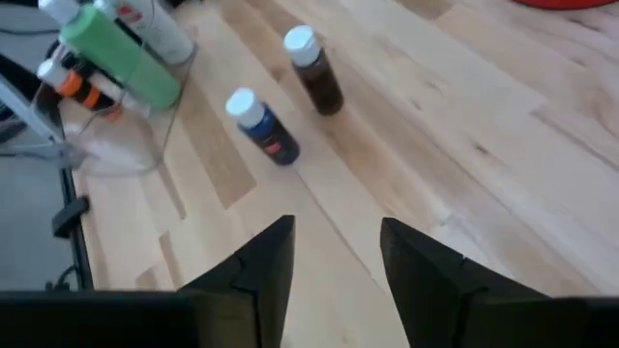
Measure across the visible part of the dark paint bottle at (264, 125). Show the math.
True size ≈ 3.1 cm
Opposite edges: (251, 138), (275, 115)
Apparent size = √((275 − 251)² + (138 − 115)²) = 33 px
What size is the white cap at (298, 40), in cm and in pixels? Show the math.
True size ≈ 3.4 cm
Opposite edges: (293, 28), (310, 64)
Apparent size = √((310 − 293)² + (64 − 28)²) = 40 px
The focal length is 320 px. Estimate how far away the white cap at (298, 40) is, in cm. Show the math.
Distance = focal length × true size ÷ apparent size = 320 × 3.4 ÷ 40 = 27.2 cm
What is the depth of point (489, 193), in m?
0.265
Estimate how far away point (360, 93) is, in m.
0.348
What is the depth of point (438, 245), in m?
0.081
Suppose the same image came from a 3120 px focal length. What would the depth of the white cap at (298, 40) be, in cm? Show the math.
Distance = focal length × true size ÷ apparent size = 3120 × 3.4 ÷ 40 = 265.2 cm
